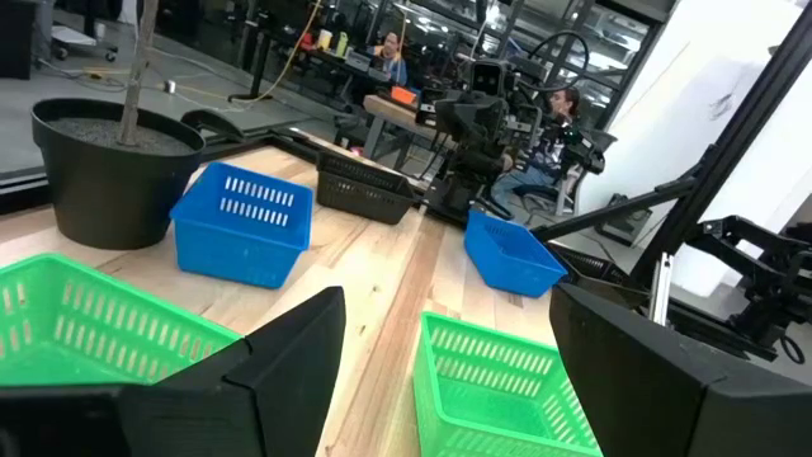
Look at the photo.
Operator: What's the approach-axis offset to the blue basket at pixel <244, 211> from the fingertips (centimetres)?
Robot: 36.4
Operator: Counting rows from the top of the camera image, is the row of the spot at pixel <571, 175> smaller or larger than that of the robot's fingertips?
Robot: Smaller.
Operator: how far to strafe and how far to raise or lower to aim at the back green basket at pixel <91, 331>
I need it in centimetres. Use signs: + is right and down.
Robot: [-20.4, 8.6]
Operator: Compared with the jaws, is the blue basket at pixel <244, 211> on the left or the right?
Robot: left
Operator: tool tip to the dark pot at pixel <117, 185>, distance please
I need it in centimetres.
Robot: 32.0
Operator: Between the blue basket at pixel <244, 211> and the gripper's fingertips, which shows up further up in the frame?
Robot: The blue basket at pixel <244, 211>.
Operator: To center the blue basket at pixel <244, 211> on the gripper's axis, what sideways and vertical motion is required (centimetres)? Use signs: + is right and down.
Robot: [-20.6, 8.5]
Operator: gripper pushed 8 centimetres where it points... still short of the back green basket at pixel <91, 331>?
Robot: Yes.
